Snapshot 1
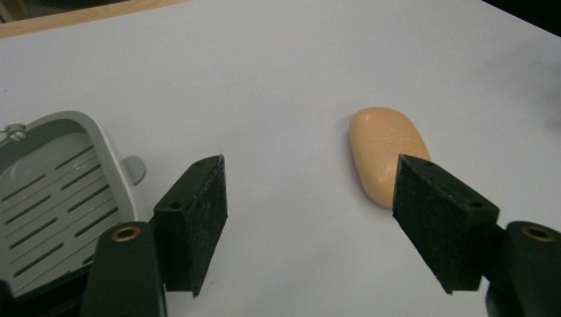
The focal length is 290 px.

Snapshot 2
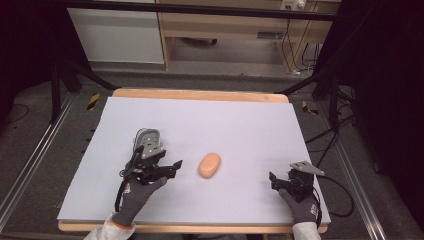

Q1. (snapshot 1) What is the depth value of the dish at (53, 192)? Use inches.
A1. 6.4

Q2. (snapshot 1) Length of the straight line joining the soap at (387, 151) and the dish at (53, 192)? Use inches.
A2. 8.4

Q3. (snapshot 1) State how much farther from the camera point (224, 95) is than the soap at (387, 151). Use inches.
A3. 2.3

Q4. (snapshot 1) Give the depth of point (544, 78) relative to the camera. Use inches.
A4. 12.6

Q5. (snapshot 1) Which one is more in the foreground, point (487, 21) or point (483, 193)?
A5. point (483, 193)

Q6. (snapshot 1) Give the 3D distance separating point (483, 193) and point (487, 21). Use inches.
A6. 12.0

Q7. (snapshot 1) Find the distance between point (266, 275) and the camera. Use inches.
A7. 6.9

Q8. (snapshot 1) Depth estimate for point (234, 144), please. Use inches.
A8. 9.2

